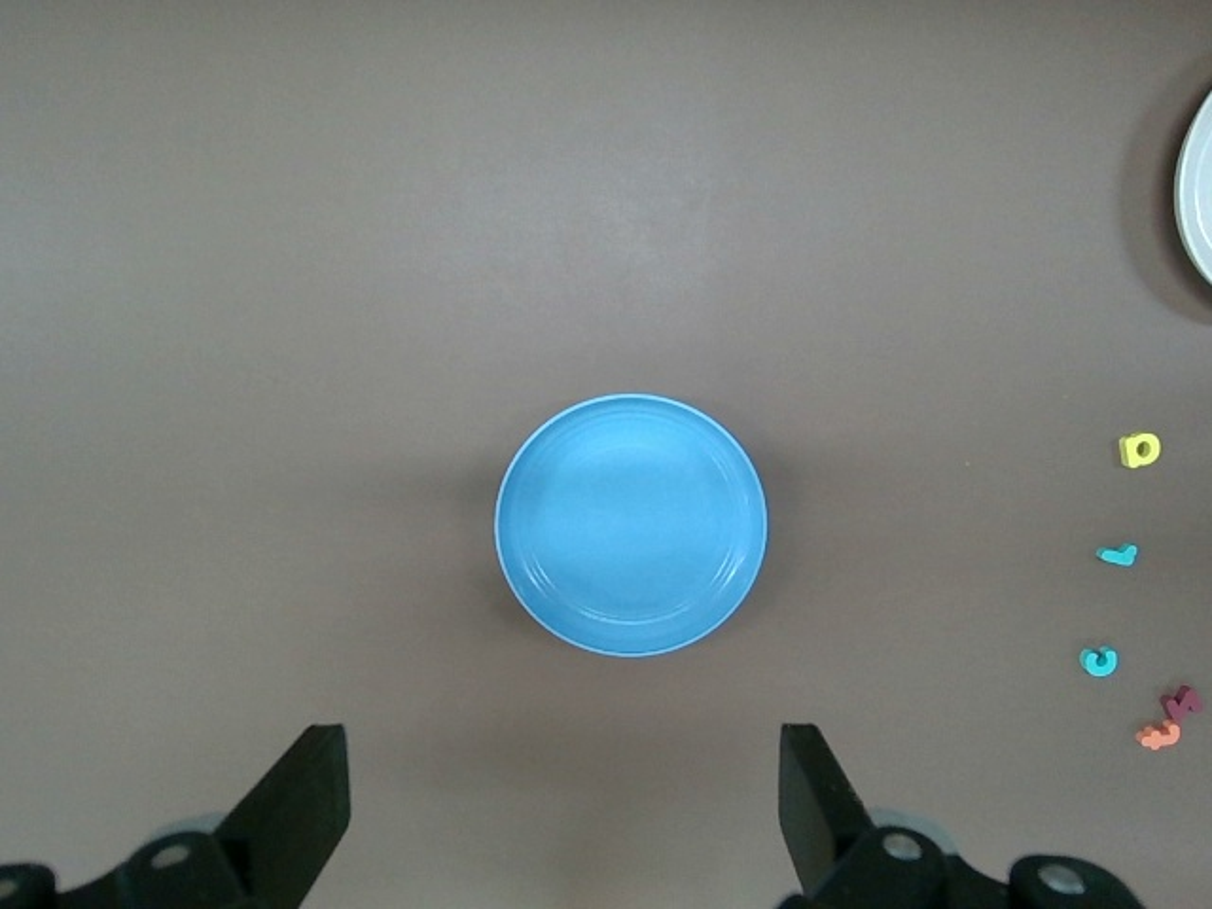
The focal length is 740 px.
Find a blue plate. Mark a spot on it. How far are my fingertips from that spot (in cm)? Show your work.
Where the fingertips would meet: at (565, 740), depth ≈ 16.4 cm
Blue plate: at (629, 502), depth ≈ 54.9 cm
Forward = object depth − fingertip depth = 54.9 − 16.4 = 38.5 cm
Right of the fingertips ≈ 2.4 cm
Down from the fingertips ≈ -3.2 cm
Total distance = √(forward² + right² + down²) = √(38.5² + 2.4² + (-3.2)²) = 38.7 cm
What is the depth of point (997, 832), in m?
0.601
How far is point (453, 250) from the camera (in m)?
0.522
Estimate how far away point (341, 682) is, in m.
0.576
